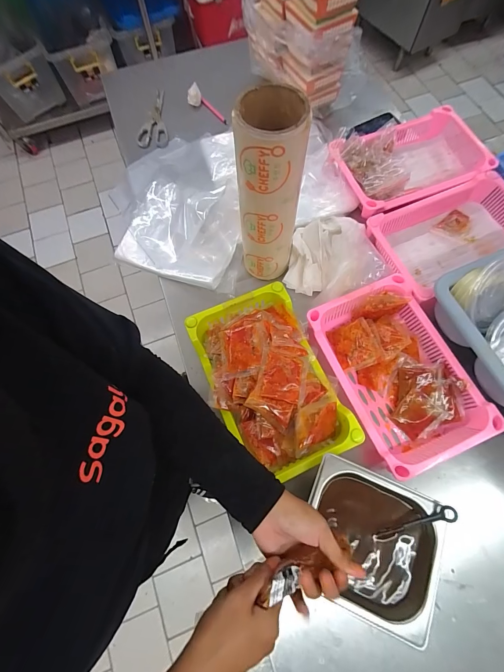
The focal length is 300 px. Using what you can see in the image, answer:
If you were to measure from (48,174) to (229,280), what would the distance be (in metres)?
1.728

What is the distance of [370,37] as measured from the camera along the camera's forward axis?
1.712 metres

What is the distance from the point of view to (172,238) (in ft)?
2.112

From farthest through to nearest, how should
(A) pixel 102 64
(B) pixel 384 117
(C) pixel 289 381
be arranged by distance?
(A) pixel 102 64 → (B) pixel 384 117 → (C) pixel 289 381

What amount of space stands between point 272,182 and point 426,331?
37.5cm

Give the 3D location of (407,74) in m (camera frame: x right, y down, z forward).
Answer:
(0.916, -1.545, 1.794)

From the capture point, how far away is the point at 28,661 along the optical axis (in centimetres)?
19.1

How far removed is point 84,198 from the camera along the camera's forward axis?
1657mm

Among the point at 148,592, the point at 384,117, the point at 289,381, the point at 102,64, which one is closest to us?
the point at 289,381

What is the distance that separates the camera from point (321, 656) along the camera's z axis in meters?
0.436

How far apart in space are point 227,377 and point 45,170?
1881 mm

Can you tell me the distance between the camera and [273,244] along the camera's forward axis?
1.678ft

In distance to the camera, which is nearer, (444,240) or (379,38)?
(444,240)

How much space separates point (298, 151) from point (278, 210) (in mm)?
93

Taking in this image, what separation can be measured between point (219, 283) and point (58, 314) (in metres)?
0.391

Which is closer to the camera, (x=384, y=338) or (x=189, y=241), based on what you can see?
(x=384, y=338)

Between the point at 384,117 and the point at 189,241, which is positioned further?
the point at 384,117

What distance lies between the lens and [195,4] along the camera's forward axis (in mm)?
1417

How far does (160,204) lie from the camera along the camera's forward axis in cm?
65.1

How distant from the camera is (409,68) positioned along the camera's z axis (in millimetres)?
1769

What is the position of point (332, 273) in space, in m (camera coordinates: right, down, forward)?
(0.149, -0.117, 0.567)

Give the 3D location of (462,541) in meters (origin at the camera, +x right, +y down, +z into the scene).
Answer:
(0.325, 0.316, 0.468)

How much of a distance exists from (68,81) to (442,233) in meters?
1.855
